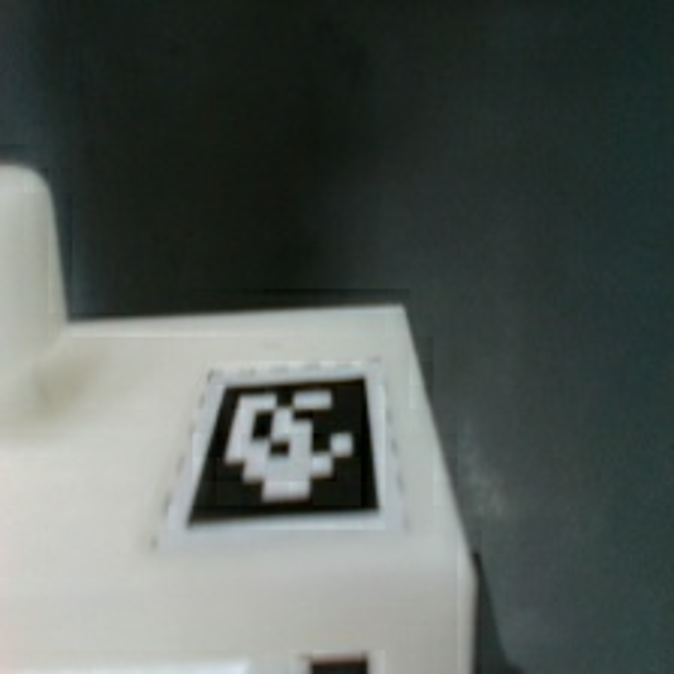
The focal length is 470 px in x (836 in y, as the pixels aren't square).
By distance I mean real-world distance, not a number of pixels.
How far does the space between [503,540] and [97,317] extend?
0.122 metres

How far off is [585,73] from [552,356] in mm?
43

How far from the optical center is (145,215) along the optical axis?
123mm

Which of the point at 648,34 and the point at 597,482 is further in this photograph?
the point at 597,482

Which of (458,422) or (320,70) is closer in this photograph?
(320,70)

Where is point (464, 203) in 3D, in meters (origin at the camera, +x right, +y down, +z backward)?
(0.032, -0.019, -0.125)

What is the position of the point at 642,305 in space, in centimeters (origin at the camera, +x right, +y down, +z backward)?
(8.3, -0.4, -13.2)

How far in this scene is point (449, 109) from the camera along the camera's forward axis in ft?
0.393

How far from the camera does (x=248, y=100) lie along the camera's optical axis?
118 millimetres

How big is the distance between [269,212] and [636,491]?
0.118 m

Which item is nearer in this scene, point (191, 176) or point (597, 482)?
point (191, 176)

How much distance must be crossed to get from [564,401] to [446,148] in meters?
0.055

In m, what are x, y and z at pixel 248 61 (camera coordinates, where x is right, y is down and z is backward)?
(-0.023, -0.037, -0.116)

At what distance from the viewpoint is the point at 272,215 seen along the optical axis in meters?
0.124

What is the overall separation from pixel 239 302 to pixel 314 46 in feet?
0.139

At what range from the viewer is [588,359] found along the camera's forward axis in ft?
0.441

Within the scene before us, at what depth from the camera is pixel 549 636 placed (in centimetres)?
15.3

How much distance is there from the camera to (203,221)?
0.123m

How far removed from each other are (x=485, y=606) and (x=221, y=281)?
0.324ft

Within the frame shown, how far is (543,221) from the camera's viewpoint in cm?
12.6

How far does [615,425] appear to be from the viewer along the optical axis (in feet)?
0.455
